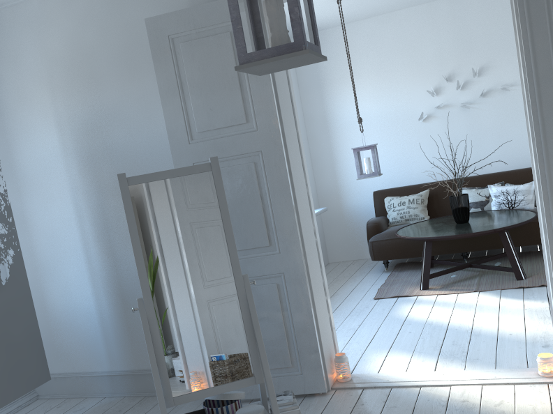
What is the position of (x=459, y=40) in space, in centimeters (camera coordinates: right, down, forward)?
(201, -183, 693)

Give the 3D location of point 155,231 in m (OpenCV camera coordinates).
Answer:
(-0.58, 0.12, 2.96)

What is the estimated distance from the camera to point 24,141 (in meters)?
4.26

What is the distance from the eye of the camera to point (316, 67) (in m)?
7.53

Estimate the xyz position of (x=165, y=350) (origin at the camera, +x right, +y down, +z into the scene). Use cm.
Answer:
(-53, 69, 293)

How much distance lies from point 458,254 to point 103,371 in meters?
4.24

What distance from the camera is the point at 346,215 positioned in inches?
301

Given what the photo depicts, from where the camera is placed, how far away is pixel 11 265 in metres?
3.86

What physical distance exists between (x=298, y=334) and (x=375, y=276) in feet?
10.2

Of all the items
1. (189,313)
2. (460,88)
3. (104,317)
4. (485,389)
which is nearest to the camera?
(189,313)

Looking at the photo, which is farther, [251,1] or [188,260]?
[188,260]

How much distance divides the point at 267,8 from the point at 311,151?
5927mm

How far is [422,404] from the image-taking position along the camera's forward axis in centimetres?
328

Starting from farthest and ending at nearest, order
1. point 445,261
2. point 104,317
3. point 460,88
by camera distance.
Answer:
point 460,88
point 445,261
point 104,317

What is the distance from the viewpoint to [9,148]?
431 cm

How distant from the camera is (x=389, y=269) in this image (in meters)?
6.81

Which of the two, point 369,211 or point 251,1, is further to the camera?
point 369,211

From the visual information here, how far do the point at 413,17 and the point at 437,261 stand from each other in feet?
9.14

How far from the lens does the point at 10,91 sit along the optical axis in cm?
423

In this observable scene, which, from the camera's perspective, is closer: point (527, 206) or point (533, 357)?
point (533, 357)

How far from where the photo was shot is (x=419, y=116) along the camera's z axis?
23.6 feet

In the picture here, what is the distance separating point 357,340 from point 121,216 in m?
1.93

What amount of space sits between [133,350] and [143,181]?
169cm
